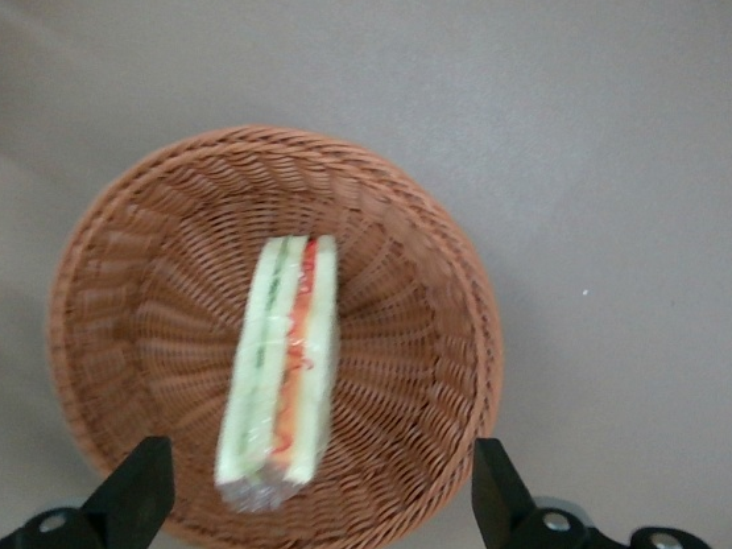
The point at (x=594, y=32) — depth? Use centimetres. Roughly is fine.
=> Its depth is about 32 cm.
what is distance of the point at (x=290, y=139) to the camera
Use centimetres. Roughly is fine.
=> Maybe 29 cm.
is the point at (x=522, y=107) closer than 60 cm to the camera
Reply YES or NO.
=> YES
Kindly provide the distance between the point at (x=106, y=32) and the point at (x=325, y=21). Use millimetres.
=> About 147 mm, straight-line.
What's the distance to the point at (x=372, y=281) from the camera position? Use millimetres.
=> Estimated at 344 mm.
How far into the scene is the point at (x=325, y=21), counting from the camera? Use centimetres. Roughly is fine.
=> It's about 33 cm away.
